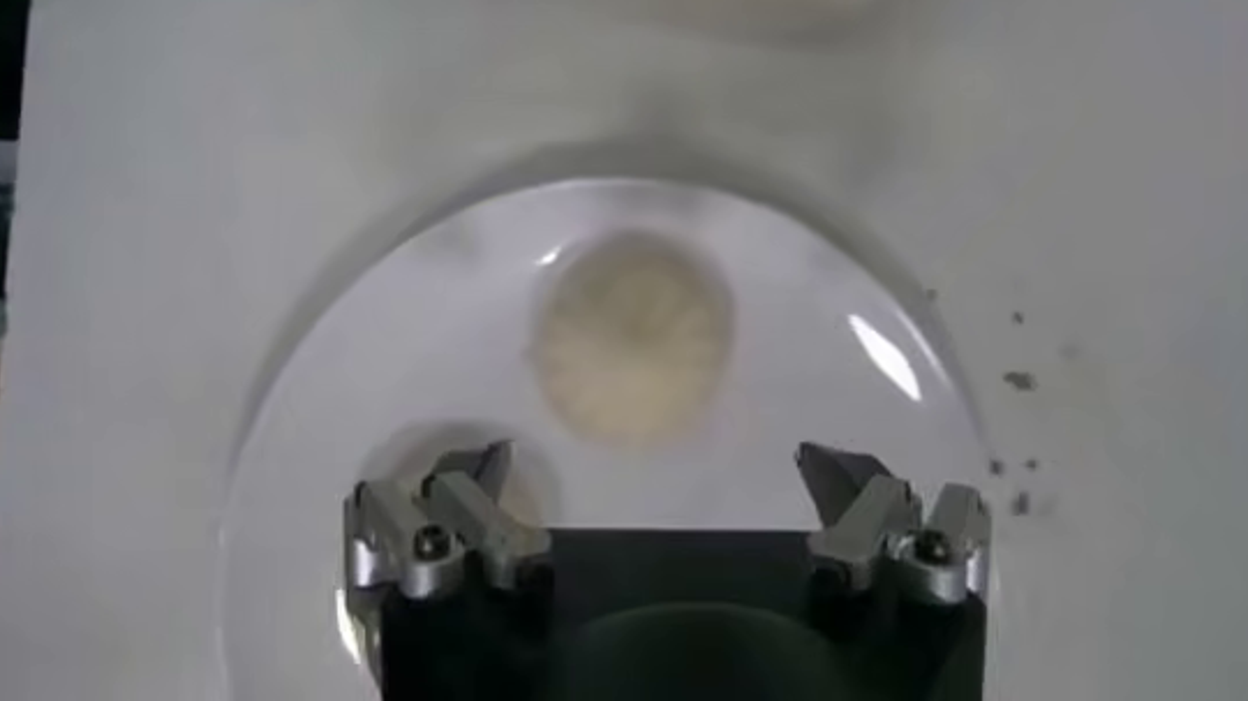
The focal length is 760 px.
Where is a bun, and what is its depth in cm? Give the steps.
Pixel: (632, 341)
Endpoints: (599, 440), (666, 238)
Size in pixels = √((666 - 599)² + (440 - 238)²) = 213 px
True size ≈ 8.7 cm
Depth = focal length · true size / size in pixels = 760 · 8.7 / 213 = 31.0 cm
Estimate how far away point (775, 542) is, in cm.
15.9
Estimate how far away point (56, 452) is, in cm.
29.5
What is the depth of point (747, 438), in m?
0.315
